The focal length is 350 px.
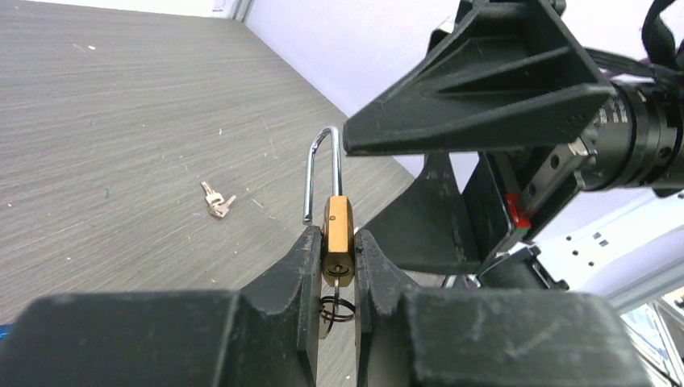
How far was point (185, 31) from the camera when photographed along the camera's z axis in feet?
2.133

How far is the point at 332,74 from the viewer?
2.533ft

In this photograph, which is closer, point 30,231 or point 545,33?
point 545,33

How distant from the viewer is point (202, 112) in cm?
51.8

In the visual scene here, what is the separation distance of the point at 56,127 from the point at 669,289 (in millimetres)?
945

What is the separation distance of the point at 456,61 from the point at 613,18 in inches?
22.75

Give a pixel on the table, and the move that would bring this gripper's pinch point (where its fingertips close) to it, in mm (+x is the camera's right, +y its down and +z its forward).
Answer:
(96, 121), offset (-286, -105, 255)

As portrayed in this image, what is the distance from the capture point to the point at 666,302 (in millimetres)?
983

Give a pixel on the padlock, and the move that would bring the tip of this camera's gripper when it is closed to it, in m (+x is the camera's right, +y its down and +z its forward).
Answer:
(339, 230), offset (0.001, -0.005, -0.022)

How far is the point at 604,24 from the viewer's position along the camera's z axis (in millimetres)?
529

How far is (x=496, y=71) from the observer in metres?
0.118

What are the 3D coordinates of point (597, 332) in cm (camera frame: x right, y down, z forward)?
(2.3, 1.3, 3.2)

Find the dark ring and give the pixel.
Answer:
(337, 308)

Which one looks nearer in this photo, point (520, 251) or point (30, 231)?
point (30, 231)

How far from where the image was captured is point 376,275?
91mm

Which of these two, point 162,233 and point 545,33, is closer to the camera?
point 545,33

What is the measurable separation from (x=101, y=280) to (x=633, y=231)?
528 millimetres

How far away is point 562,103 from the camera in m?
0.103

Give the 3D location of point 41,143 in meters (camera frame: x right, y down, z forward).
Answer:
(-0.306, -0.053, 0.350)

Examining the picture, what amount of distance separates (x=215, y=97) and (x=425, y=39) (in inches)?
15.69
